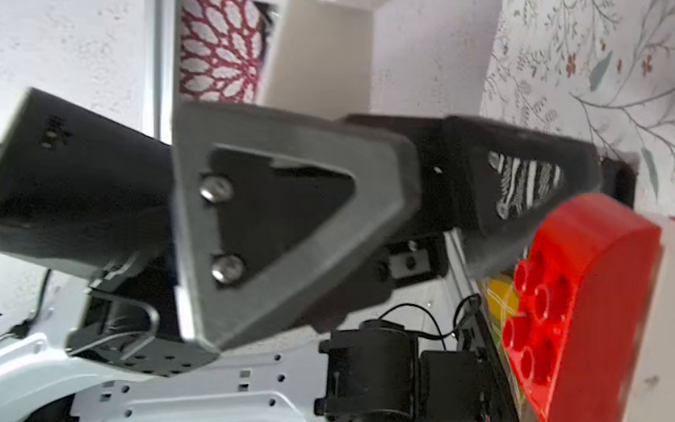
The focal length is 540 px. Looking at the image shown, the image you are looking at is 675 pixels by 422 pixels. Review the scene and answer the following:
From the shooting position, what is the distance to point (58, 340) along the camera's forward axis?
1.094 feet

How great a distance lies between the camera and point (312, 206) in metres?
0.148

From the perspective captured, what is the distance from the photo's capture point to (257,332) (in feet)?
0.494

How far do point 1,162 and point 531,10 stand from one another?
0.436 m

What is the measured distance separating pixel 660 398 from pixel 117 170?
0.196 metres

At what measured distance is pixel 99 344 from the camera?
302mm

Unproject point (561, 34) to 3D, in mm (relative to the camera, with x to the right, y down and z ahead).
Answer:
(184, -138, 416)

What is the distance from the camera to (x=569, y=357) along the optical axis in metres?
0.122

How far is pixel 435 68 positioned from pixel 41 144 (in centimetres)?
56.6

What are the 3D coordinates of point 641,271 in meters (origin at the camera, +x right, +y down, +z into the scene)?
(0.073, 0.014, 0.117)

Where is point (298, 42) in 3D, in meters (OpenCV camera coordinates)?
(-0.011, -0.053, 0.194)

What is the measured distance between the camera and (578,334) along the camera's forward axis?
0.120 meters

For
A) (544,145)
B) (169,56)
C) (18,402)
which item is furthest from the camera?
(169,56)

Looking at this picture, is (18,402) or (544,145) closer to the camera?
(544,145)

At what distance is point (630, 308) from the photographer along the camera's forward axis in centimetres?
11.9

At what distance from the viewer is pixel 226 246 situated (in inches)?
5.93

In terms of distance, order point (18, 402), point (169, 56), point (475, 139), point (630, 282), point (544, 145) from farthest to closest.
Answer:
1. point (169, 56)
2. point (18, 402)
3. point (475, 139)
4. point (544, 145)
5. point (630, 282)

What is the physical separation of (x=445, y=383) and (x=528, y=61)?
11.50 inches

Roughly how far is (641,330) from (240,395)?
1.248 ft

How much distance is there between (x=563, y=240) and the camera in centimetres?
12.8

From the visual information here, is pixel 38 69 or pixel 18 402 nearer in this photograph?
pixel 18 402

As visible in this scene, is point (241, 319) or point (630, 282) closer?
point (630, 282)

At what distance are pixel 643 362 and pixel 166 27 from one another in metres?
0.656
